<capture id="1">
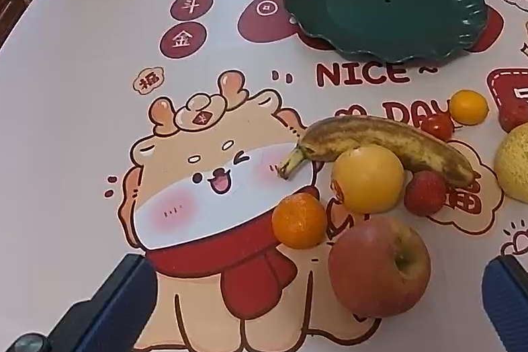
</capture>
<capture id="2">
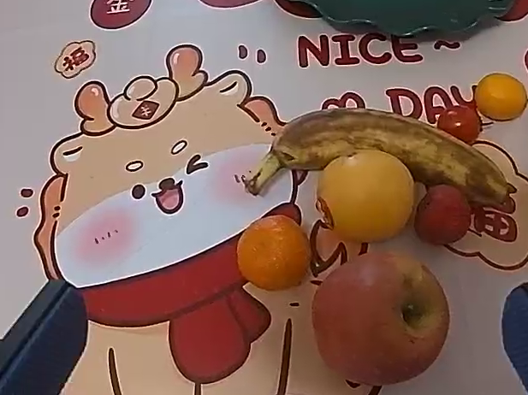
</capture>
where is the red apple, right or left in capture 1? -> right
